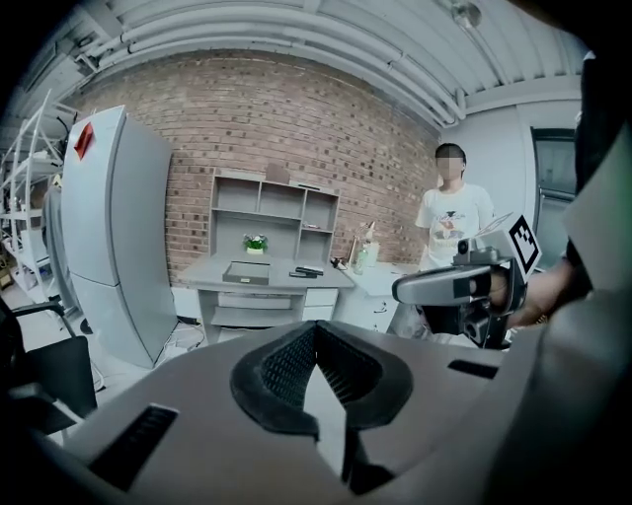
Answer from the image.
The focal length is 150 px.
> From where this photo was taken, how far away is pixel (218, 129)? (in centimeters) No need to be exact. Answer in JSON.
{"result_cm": 80}
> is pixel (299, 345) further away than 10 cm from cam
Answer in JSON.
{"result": false}
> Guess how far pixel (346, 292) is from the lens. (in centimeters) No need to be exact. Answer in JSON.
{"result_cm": 106}
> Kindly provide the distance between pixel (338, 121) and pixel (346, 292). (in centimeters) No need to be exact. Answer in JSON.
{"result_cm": 141}
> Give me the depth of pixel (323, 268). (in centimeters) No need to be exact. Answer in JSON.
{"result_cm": 110}
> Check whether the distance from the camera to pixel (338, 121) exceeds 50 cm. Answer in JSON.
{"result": true}
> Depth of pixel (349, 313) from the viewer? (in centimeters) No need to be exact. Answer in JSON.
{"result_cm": 102}
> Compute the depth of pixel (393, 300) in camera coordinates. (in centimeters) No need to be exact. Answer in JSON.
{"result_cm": 93}
